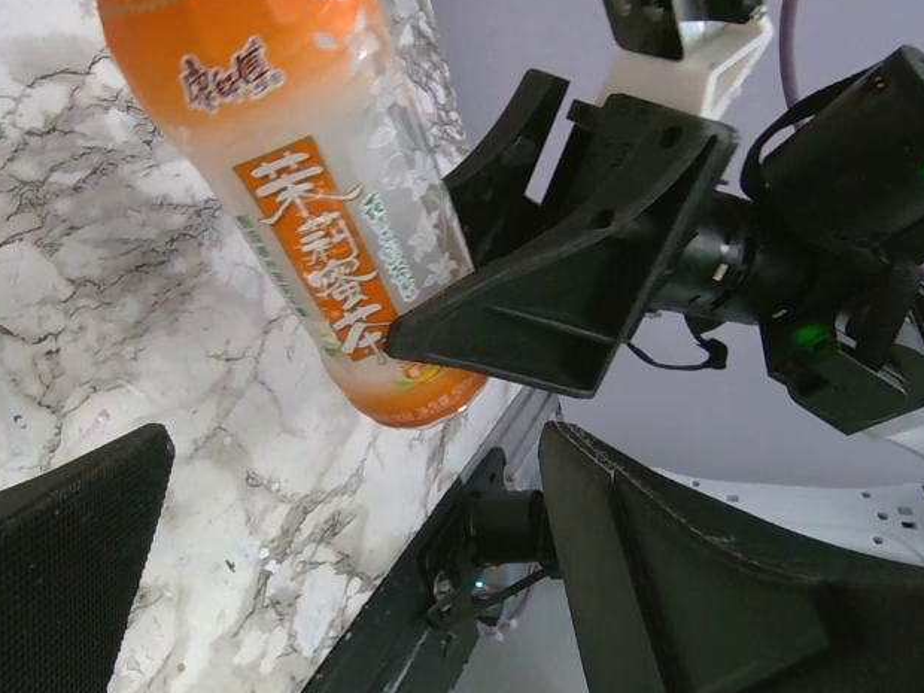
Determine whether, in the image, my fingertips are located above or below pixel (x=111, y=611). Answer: above
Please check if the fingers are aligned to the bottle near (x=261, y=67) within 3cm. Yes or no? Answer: no
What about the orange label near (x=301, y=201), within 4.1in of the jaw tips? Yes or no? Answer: yes
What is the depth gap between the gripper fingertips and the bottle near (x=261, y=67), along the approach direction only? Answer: 2.4in
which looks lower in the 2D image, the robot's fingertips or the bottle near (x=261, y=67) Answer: the robot's fingertips
